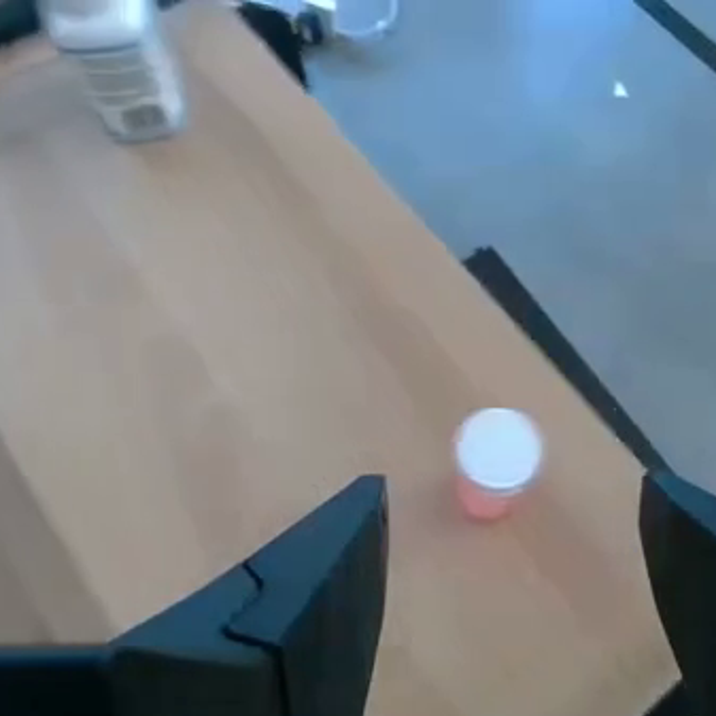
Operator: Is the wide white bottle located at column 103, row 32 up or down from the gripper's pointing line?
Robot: Move up.
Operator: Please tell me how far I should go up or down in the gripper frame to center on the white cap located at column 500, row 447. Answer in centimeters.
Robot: Shift 3.9 centimeters down.
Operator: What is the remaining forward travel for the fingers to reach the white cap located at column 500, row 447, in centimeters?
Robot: Roughly 9.9 centimeters ahead of the tips.
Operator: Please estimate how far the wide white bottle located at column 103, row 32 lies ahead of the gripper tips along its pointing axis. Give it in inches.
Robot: Roughly 8.3 inches.
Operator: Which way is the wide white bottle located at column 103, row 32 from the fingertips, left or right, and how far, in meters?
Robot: 0.155 meters to the left or so.
